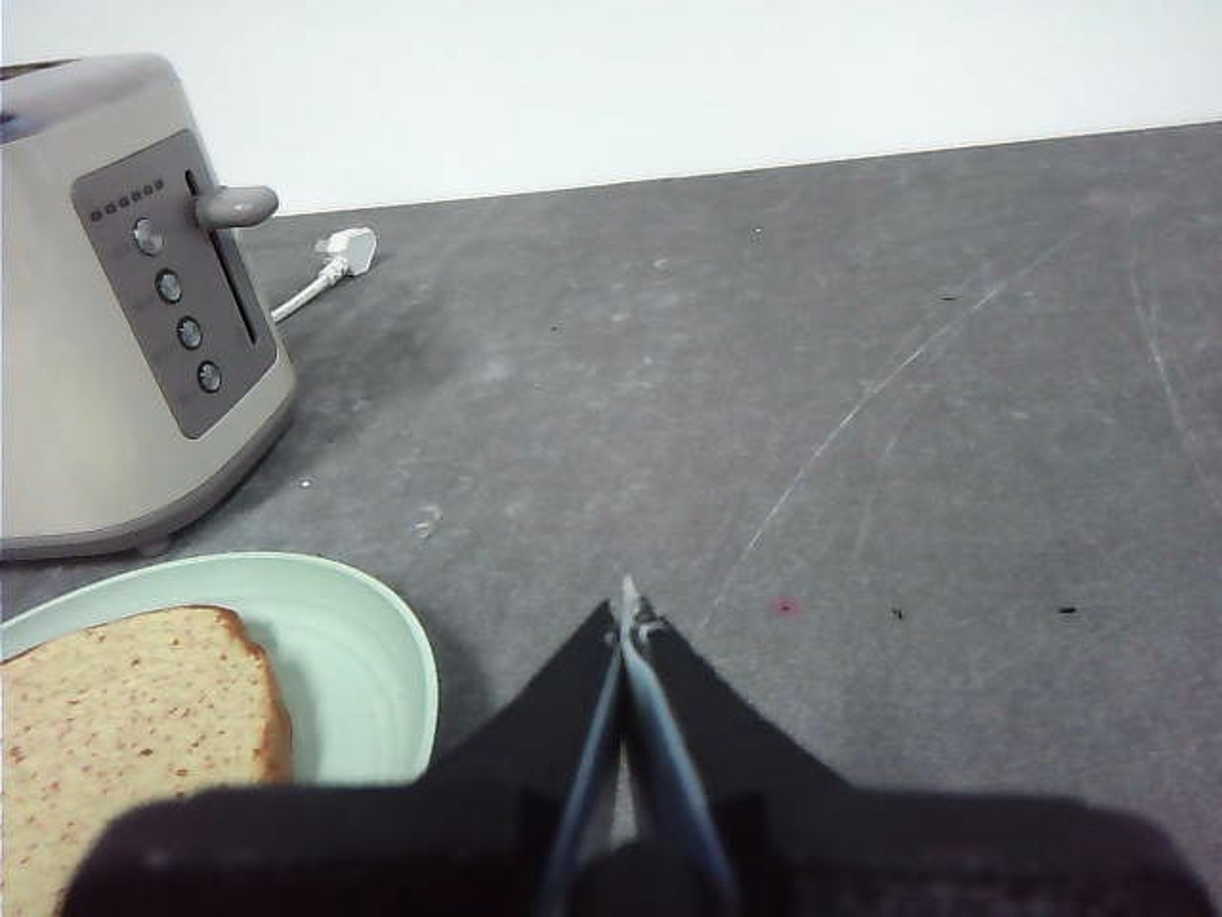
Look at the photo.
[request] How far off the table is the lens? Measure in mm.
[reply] It's 215 mm up.
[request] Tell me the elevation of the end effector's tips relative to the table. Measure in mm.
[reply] I'd estimate 120 mm.
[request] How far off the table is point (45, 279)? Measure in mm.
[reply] It's 128 mm up.
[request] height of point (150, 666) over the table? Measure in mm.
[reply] Its height is 23 mm.
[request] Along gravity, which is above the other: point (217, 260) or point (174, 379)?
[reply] Point (217, 260) is higher.
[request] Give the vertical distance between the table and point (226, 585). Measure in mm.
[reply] Its height is 19 mm.
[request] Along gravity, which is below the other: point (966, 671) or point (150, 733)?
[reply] It's point (966, 671).
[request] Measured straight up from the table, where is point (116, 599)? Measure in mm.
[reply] It's 24 mm up.
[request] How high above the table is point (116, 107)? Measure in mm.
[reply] Its height is 172 mm.
